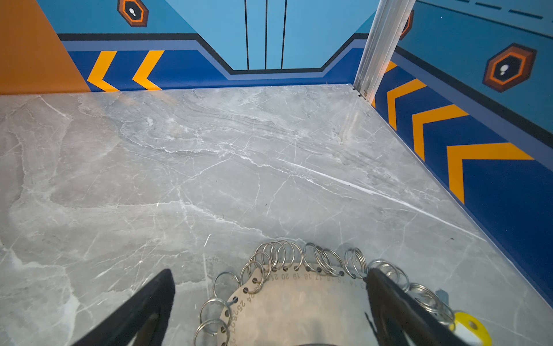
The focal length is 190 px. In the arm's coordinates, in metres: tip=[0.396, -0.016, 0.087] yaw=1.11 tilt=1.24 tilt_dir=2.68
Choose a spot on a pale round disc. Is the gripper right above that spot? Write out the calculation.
Pale round disc: at (299, 306)
Going straight down, the gripper lands at: (265, 312)
Error right in the picture: about 0.027 m
Error up in the picture: about 0.003 m
Picture right, in the arm's axes = (cos(yaw), sin(yaw)) = (cos(1.11), sin(1.11)) = (0.445, 0.896)
Picture up, in the arm's axes = (-sin(yaw), cos(yaw)) = (-0.896, 0.445)
Move = error right * picture right + error up * picture up = 0.027 * (0.445, 0.896) + 0.003 * (-0.896, 0.445) = (0.009, 0.026) m
Goal = tip + move = (0.396, -0.016) + (0.009, 0.026) = (0.405, 0.010) m
Distance to move = sqrt(0.009^2 + 0.026^2) = 0.028 m
Lined up (within 0.02 m)? 0.028 >= 0.02, so no
